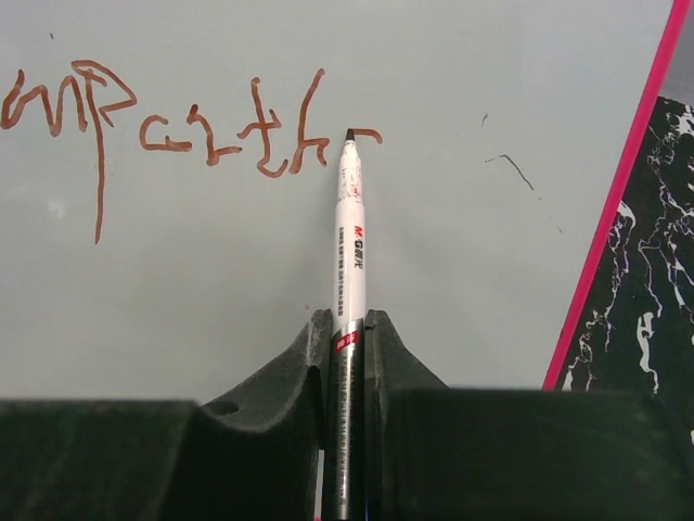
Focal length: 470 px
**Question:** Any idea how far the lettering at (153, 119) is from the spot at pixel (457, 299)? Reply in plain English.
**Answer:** The Euclidean distance from the lettering at (153, 119) to the spot at pixel (457, 299) measures 140 millimeters.

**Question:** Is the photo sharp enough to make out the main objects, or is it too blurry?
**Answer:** Sharp enough to make out

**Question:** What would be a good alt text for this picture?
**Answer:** A robot gripper holds a marker against a whiteboard with reddish-brown handwriting on it.

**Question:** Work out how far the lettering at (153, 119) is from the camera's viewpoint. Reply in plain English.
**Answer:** Along the camera's viewing axis, the lettering at (153, 119) is 176 millimeters out.

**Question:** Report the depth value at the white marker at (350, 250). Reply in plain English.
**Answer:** In this image, the depth of the white marker at (350, 250) is roughly 144 millimeters.

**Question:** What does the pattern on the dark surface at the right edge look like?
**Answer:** It is black with irregular white veins, like marble.

